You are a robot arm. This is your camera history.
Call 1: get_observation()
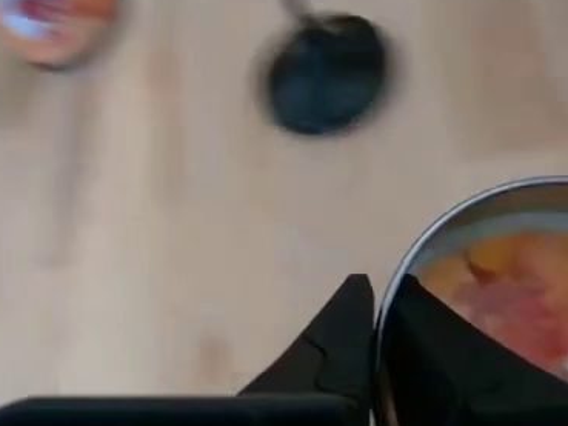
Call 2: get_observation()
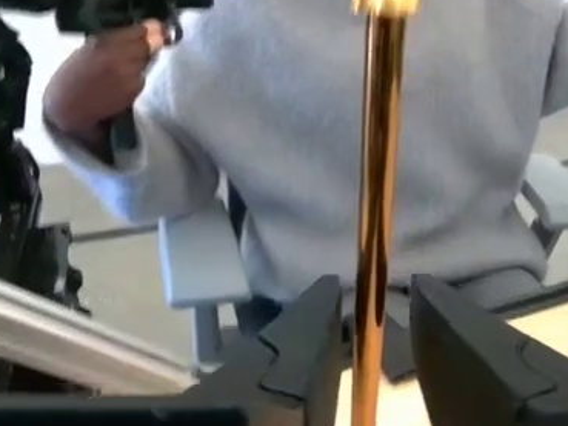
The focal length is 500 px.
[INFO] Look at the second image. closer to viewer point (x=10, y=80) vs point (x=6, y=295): Point (x=6, y=295)
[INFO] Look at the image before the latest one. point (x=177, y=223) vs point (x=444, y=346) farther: Point (x=177, y=223)
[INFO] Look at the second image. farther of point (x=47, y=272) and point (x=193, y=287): Point (x=193, y=287)
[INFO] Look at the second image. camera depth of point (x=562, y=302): 340mm
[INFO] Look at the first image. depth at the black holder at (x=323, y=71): 244mm
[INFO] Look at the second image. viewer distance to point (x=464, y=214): 585mm
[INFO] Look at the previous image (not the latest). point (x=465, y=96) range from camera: 219mm
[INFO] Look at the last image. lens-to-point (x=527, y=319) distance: 324mm
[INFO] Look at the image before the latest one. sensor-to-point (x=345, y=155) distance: 229mm
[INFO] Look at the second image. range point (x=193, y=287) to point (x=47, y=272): 263mm
